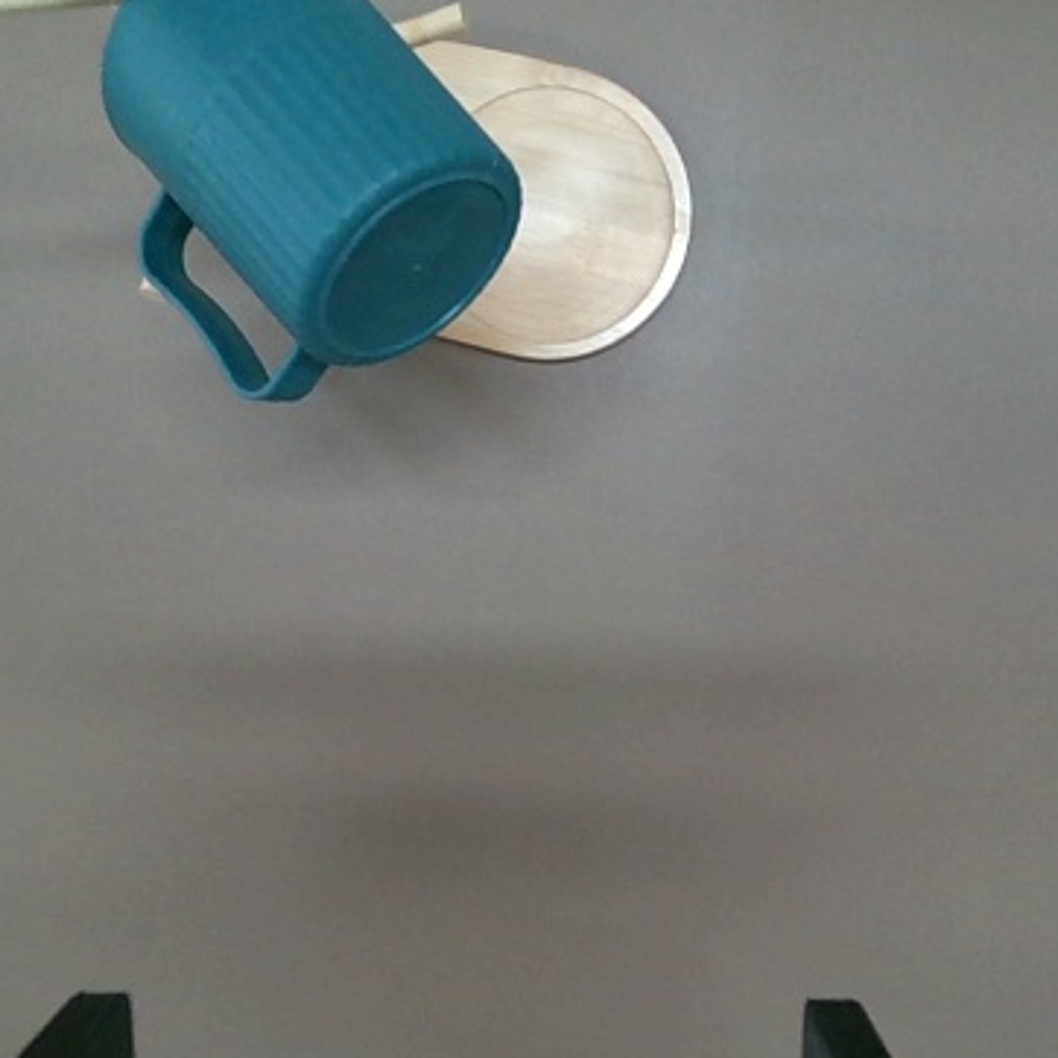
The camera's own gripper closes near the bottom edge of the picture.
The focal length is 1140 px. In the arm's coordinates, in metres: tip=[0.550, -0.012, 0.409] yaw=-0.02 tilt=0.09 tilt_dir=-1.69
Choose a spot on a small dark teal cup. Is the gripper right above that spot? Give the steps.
Small dark teal cup: at (296, 132)
Going straight down, the gripper lands at: (531, 567)
Gap right in the image ≈ -0.049 m
Gap up in the image ≈ 0.155 m
Image right, in the arm's axes = (cos(yaw), sin(yaw)) = (cos(-0.02), sin(-0.02)) = (1.000, -0.020)
Image up, in the arm's axes = (-sin(yaw), cos(yaw)) = (0.020, 1.000)
Move = gap right · image right + gap up · image up = -0.049 · (1.000, -0.020) + 0.155 · (0.020, 1.000) = (-0.046, 0.156) m
Target = tip + move = (0.550, -0.012) + (-0.046, 0.156) = (0.504, 0.144) m
Distance to move = √((-0.046)² + 0.156²) = 0.163 m
Lined up (within 0.02 m)? 0.163 ≥ 0.02, so no
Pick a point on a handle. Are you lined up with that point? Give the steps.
Handle: at (156, 255)
Going straight down, the gripper lands at: (531, 567)
Gap right in the image ≈ -0.114 m
Gap up in the image ≈ 0.135 m
Image right, in the arm's axes = (cos(yaw), sin(yaw)) = (cos(-0.02), sin(-0.02)) = (1.000, -0.020)
Image up, in the arm's axes = (-sin(yaw), cos(yaw)) = (0.020, 1.000)
Move = gap right · image right + gap up · image up = -0.114 · (1.000, -0.020) + 0.135 · (0.020, 1.000) = (-0.111, 0.137) m
Target = tip + move = (0.550, -0.012) + (-0.111, 0.137) = (0.439, 0.125) m
Distance to move = √((-0.111)² + 0.137²) = 0.176 m
Lined up (within 0.02 m)? 0.176 ≥ 0.02, so no
